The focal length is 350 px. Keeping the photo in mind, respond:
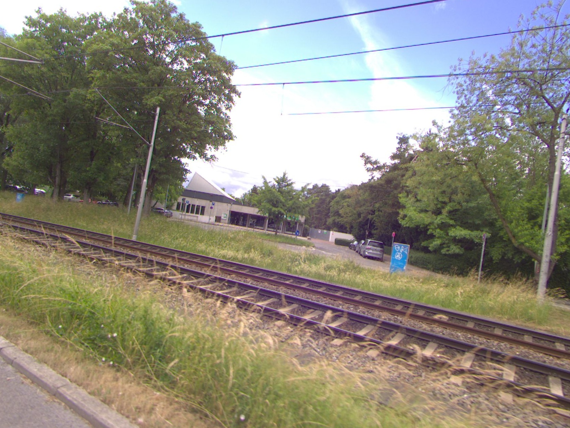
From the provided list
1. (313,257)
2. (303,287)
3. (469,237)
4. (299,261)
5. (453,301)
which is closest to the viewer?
(303,287)

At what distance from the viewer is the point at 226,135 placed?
28.9 m

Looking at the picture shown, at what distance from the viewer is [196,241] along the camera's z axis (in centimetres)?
2156

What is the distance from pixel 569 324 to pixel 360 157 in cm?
3324

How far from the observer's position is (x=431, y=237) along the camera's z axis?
3207 centimetres

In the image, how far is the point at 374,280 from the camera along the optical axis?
14138 millimetres

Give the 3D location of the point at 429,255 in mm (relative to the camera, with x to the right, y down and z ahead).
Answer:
(13159, 3601, 31172)

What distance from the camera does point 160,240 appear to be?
20.9m

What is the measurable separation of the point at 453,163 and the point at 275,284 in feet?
30.9

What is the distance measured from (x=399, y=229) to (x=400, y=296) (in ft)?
104

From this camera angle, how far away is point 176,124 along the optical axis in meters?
24.3

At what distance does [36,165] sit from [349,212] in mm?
43563

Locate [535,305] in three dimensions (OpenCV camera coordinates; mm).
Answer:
(8293, 2905, 11049)

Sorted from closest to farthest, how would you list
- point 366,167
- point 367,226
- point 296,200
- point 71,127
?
point 71,127 < point 296,200 < point 366,167 < point 367,226

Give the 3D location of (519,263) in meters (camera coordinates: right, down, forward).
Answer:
(17.49, 3.53, 25.07)

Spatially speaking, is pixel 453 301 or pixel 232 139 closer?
pixel 453 301

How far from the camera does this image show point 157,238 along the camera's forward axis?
21.4 meters

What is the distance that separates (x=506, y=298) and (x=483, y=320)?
3.21 m

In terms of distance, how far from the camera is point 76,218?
1119 inches

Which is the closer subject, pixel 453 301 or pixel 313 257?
pixel 453 301

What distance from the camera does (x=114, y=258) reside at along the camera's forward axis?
40.1 feet

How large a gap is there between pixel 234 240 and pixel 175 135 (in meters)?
9.79

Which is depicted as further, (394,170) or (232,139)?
(394,170)
